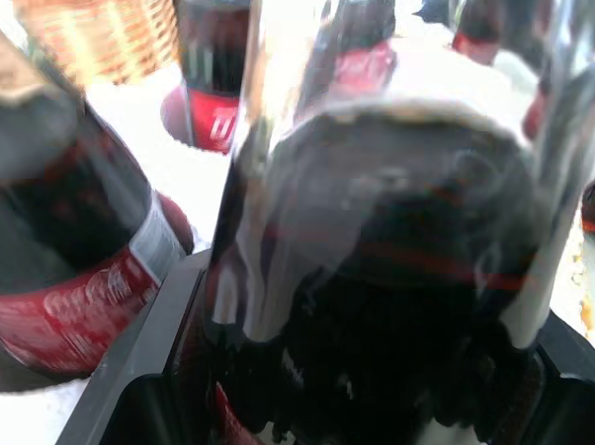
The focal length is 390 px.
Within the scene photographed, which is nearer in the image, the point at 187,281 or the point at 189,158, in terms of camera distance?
the point at 187,281

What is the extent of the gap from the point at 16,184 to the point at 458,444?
9.0cm

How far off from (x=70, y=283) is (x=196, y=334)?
37 millimetres

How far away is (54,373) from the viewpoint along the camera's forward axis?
95mm

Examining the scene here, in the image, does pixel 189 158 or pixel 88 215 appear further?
pixel 189 158

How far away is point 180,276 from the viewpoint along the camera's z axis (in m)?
0.081

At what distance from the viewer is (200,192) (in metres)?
0.133

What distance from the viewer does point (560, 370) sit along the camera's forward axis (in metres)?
0.061

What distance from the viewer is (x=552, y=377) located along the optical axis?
0.201 ft

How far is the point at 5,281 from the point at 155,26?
315 mm

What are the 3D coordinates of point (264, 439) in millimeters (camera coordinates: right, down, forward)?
(-5, 35, 62)

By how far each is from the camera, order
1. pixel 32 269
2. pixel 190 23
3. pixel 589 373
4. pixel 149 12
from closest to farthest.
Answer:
1. pixel 589 373
2. pixel 32 269
3. pixel 190 23
4. pixel 149 12

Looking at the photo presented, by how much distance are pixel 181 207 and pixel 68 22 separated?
248mm

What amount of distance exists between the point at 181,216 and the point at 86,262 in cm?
3.9

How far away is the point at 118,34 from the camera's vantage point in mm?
309

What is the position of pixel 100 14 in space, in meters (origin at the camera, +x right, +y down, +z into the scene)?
(-0.149, -0.158, 0.293)

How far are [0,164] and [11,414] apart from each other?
0.170 feet

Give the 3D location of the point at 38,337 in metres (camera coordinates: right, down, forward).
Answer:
(-0.060, 0.027, 0.090)

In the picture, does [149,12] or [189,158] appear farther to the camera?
[149,12]

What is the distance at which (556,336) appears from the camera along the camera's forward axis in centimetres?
6.7

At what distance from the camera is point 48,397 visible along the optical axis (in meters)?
0.081

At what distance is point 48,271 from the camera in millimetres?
82

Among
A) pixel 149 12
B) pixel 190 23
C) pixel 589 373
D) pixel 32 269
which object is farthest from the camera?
pixel 149 12
